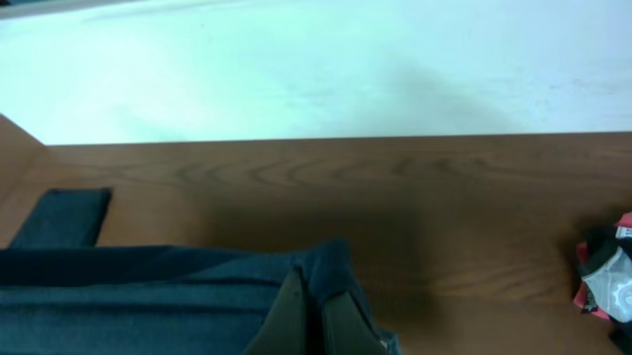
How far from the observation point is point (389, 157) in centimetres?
72.1

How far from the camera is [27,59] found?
2.260 feet

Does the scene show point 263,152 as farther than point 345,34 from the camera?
Yes

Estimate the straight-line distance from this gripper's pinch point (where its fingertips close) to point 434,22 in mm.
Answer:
531

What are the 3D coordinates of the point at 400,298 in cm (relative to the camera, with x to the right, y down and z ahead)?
(15.2, 21.3, 55.5)

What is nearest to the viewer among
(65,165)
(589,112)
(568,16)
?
(568,16)

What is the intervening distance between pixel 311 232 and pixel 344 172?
0.158m

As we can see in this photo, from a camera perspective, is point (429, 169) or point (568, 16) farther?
point (429, 169)

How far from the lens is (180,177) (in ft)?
2.658

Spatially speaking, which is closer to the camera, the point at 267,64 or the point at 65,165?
the point at 267,64

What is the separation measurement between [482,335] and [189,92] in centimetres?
72.8

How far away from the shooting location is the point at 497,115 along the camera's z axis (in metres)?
0.653

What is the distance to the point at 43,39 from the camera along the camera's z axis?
635mm

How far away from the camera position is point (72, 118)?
851mm

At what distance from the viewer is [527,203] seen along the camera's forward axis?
602mm

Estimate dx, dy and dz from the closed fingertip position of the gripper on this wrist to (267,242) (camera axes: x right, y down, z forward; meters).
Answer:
(-0.095, 0.102, 0.570)

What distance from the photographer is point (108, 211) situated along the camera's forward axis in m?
0.794

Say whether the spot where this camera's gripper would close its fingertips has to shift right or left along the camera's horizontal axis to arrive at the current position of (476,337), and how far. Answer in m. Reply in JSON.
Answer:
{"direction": "right", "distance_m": 0.258}

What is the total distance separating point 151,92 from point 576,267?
89.8cm

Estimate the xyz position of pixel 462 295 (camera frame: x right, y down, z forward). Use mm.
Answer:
(253, 202, 539)

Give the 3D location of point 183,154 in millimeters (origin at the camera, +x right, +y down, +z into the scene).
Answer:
(-347, -58, 855)

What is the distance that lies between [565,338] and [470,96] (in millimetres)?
431

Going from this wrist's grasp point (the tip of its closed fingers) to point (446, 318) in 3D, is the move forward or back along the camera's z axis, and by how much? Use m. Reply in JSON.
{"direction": "forward", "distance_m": 0.430}

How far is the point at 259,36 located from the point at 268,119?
0.218m

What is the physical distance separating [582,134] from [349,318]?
2.679 ft

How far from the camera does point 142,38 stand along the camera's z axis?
60.3 cm

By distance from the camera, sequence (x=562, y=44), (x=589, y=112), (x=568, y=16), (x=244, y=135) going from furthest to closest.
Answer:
(x=244, y=135) → (x=589, y=112) → (x=562, y=44) → (x=568, y=16)
